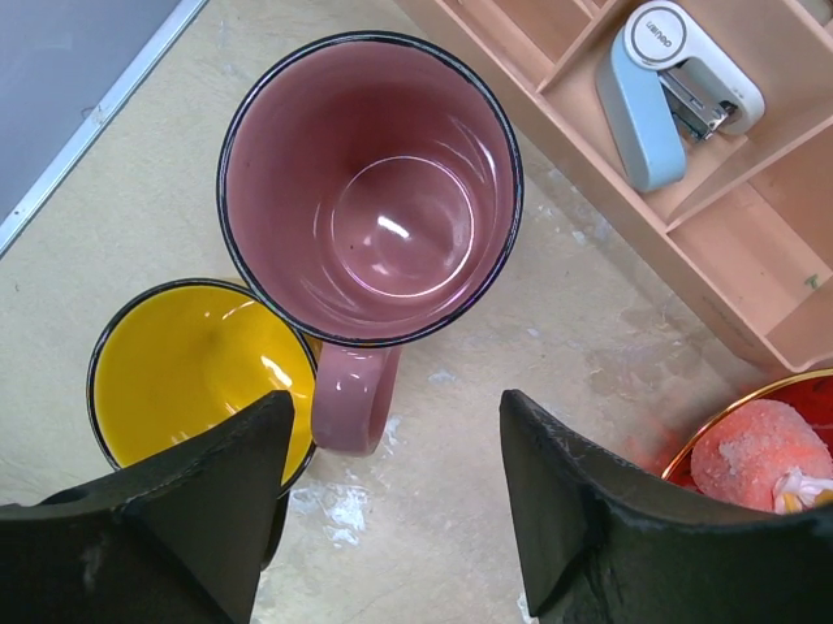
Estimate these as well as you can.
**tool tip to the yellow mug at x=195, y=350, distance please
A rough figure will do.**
~0.14 m

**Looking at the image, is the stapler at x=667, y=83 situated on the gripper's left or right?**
right

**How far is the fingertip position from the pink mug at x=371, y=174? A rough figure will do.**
~0.13 m

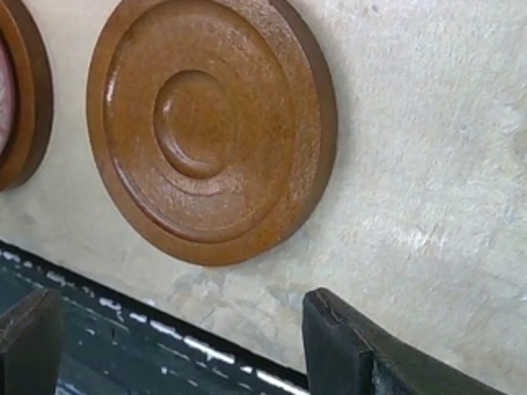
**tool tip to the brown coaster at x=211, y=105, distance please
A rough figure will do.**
~0.11 m

